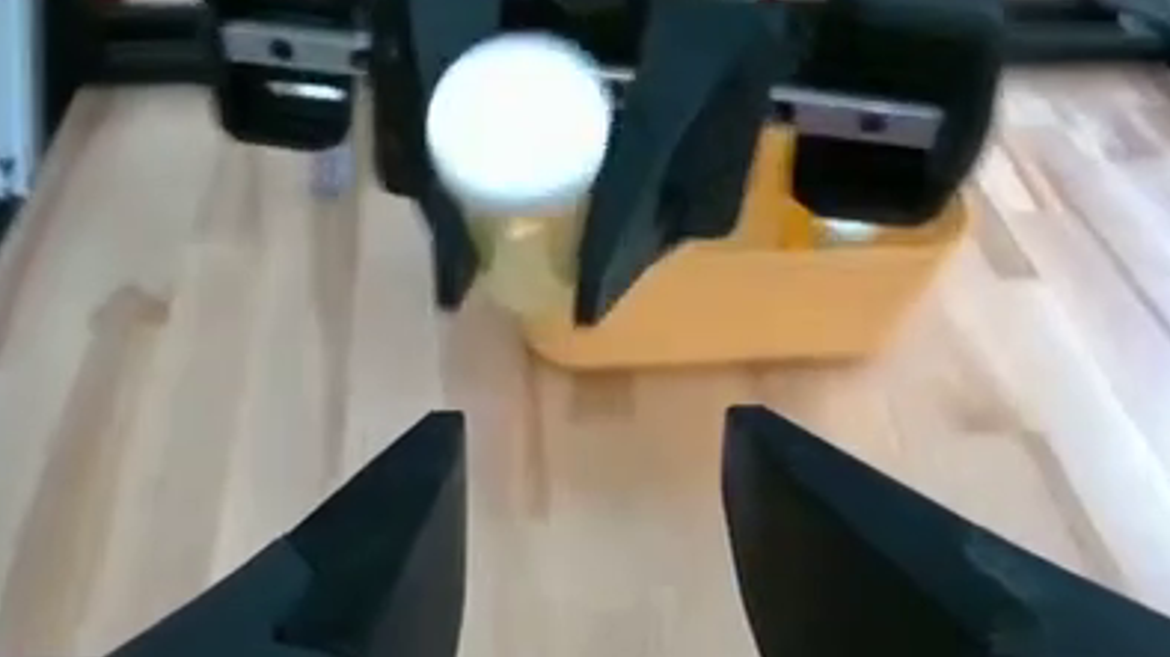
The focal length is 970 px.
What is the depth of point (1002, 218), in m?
0.53
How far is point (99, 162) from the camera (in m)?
0.55
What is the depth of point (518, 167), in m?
0.13
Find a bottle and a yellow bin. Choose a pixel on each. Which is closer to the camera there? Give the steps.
Bottle: pixel (518, 117), depth ≈ 13.3 cm
Yellow bin: pixel (761, 295), depth ≈ 39.7 cm
Depths: 13.3 < 39.7
Closer: bottle
